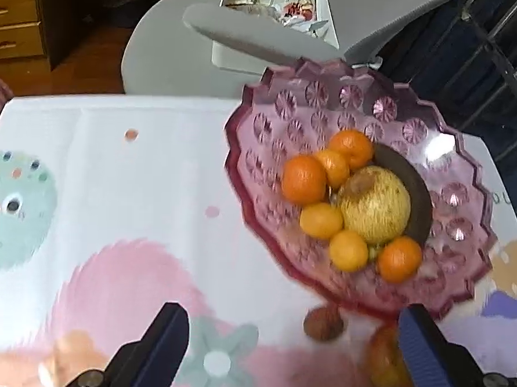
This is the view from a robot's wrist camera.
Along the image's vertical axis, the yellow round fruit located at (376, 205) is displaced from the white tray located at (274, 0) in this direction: down.
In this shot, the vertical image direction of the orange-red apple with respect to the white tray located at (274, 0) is down.
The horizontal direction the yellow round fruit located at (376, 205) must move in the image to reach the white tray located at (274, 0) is left.
